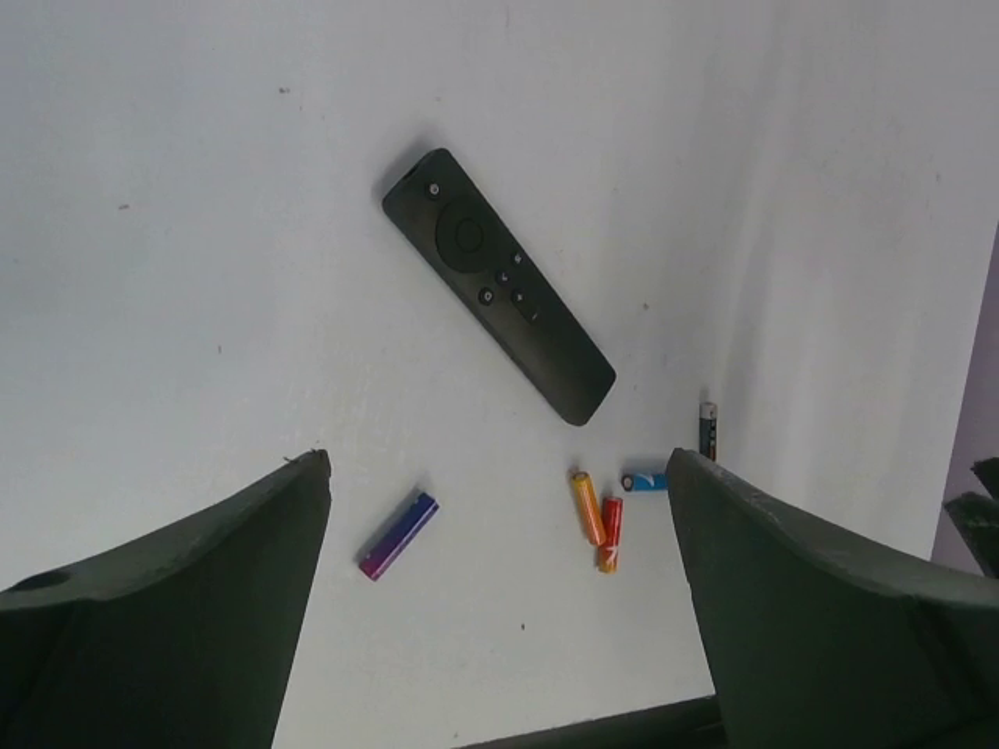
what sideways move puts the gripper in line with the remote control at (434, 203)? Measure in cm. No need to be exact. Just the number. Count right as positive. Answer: -3
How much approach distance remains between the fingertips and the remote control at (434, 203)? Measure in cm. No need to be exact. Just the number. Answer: 14
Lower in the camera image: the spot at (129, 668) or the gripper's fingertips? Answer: the spot at (129, 668)
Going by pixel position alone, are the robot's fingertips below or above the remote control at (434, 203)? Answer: below
